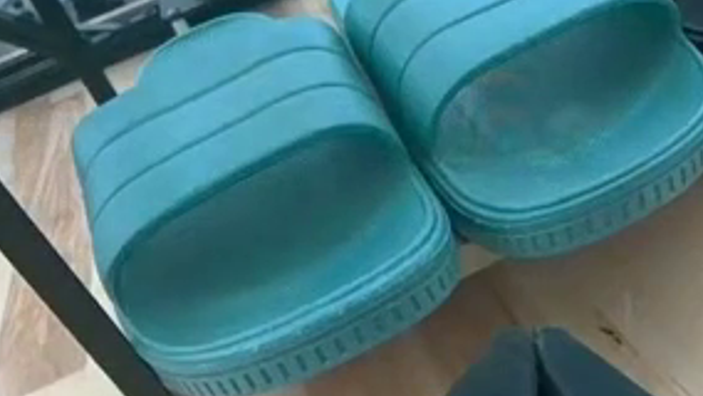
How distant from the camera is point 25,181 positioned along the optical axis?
1.832 ft

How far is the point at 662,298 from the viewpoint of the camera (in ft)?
0.867

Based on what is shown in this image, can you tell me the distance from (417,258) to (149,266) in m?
0.083

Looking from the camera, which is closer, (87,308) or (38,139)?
(87,308)

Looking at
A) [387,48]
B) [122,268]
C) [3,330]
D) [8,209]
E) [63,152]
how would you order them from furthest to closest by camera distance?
1. [63,152]
2. [3,330]
3. [387,48]
4. [122,268]
5. [8,209]

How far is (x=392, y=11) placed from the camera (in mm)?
276

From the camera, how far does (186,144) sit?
255 mm

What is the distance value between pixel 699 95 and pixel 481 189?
0.245ft

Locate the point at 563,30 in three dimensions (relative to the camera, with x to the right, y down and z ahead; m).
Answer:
(0.064, -0.050, 0.236)

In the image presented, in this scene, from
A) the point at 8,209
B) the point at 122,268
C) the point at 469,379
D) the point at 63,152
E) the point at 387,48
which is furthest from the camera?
the point at 63,152

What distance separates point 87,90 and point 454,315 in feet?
1.418

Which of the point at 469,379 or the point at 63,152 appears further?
the point at 63,152

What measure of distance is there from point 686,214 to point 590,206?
0.303 feet

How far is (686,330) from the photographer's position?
0.817 ft

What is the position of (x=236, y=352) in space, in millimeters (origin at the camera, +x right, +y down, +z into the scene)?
(-29, 41, 215)

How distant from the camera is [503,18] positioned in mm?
248

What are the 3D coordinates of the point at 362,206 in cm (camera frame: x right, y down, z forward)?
(0.4, 0.3, 24.1)

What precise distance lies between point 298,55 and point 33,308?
225mm

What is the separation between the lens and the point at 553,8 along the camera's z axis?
9.65 inches

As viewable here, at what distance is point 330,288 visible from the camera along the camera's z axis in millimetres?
224

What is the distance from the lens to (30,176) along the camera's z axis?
56.3 centimetres

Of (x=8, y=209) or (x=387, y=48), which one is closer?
(x=8, y=209)

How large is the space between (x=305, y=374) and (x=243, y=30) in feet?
0.442
